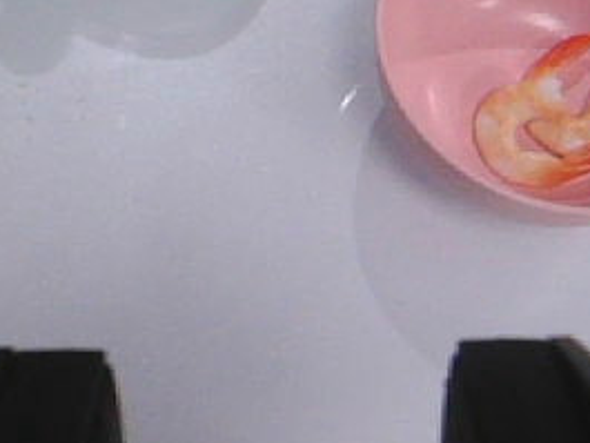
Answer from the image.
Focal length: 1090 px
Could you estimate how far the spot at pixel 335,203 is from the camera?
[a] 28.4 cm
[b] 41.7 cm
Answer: b
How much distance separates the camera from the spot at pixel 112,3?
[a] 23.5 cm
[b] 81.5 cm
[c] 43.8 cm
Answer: c
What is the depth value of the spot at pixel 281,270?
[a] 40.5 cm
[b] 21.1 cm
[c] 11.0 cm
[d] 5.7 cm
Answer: a
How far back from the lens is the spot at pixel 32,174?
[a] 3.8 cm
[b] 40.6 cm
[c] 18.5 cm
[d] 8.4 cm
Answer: b
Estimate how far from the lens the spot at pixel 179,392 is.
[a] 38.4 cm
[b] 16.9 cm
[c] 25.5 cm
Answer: a
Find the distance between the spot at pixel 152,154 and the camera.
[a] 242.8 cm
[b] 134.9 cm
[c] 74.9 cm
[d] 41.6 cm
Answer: d
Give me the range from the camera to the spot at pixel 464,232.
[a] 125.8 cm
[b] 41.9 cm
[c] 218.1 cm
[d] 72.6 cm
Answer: b
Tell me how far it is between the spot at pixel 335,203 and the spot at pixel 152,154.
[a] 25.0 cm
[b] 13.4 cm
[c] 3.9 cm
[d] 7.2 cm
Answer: d
